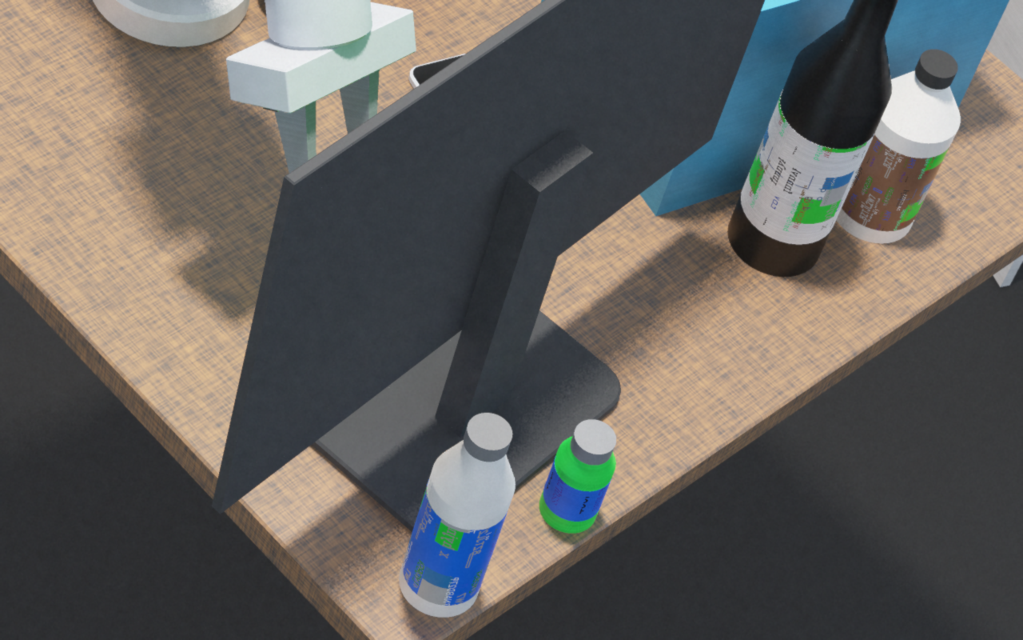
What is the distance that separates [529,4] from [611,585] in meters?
0.941

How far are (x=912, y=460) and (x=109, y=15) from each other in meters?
1.390

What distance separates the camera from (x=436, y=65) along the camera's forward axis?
2.294m

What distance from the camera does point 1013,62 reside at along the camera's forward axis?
3416 mm

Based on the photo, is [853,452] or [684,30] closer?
[684,30]

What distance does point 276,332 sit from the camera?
173.3cm

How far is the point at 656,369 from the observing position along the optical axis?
2154mm

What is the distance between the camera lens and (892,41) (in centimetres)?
223.3

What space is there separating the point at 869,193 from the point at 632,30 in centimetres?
42.8

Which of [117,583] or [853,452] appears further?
[853,452]

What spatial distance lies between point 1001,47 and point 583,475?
1.598 m

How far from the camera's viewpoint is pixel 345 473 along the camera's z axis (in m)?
2.030

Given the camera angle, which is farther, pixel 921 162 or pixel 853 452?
pixel 853 452

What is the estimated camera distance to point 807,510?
10.668 feet

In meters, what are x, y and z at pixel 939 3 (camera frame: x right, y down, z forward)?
(0.332, -0.245, 2.226)

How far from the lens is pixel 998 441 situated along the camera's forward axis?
11.073 feet

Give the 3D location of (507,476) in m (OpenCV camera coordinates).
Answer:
(-0.002, 0.103, 1.883)

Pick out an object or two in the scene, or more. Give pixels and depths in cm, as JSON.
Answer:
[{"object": "bottle", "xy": [579, 478], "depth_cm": 199.4}]
